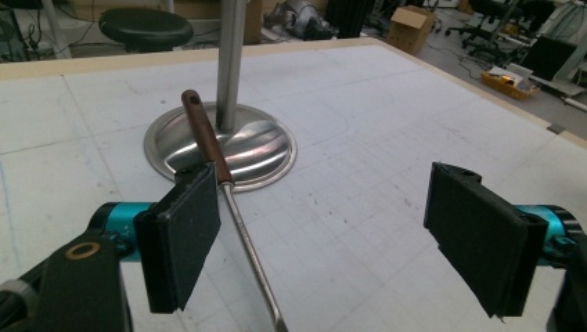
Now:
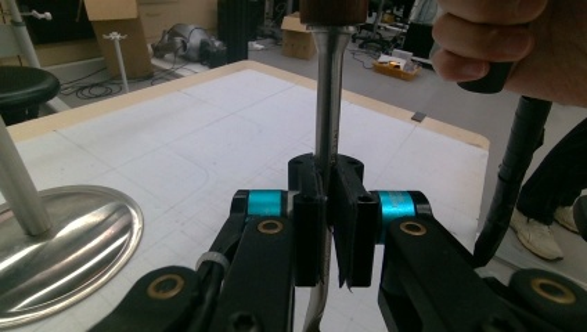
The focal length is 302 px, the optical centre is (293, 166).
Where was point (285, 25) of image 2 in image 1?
[396, 17]
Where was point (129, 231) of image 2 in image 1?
[288, 149]
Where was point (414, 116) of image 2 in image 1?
[551, 127]
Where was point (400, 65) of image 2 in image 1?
[515, 82]
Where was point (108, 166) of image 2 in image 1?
[264, 96]
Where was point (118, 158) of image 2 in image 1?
[271, 92]
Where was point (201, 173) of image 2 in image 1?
[342, 122]
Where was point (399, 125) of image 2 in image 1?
[537, 130]
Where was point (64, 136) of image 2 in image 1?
hidden
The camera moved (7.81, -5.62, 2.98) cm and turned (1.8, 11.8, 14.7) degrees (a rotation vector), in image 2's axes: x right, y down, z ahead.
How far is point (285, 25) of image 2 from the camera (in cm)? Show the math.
In image 1: (396, 17)
Lens distortion: small
With the camera's turn undone = (396, 17) rotated by (-1.8, -11.8, -14.7) degrees = (293, 21)
Parallax in x = 293 - 285 = 8 px, too small to triangulate
Depth by eye: about 283.5 cm
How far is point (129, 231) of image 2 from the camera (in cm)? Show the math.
In image 1: (288, 149)
Lens distortion: small
With the camera's turn undone = (288, 149) rotated by (-1.8, -11.8, -14.7) degrees = (222, 168)
Parallax in x = 222 - 129 = 93 px
Pixels from centre = 222 - 293 = -71 px
Depth = (focal length * move right - pixels from centre * move ahead) / parallax = (302 * 7.81 - (-71) * 2.98) / 93 = (2358.62 - (-211.58)) / 93 = 2570.2 / 93 = 27.6 cm
